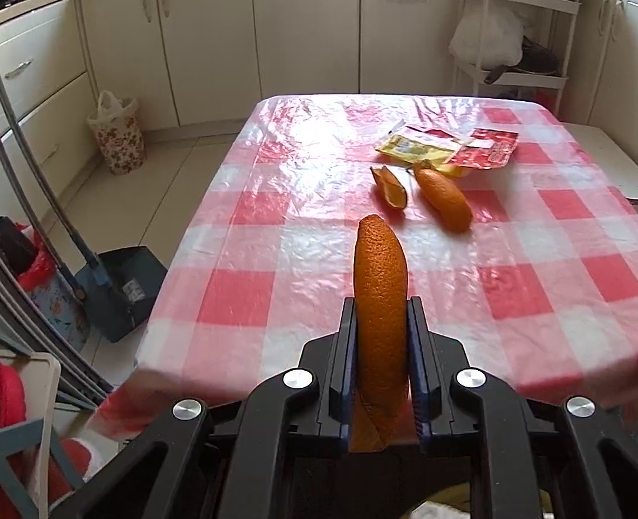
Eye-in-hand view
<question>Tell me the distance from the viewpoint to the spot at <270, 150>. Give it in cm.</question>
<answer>43.6 cm</answer>
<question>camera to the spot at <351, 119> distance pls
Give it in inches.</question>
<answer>19.3 in</answer>
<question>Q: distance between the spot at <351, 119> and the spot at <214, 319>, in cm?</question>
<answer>35.5 cm</answer>
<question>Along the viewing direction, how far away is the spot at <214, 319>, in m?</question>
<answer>0.263 m</answer>
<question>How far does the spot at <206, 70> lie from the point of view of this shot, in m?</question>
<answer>1.157 m</answer>
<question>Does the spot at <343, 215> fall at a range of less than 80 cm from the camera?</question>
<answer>Yes</answer>
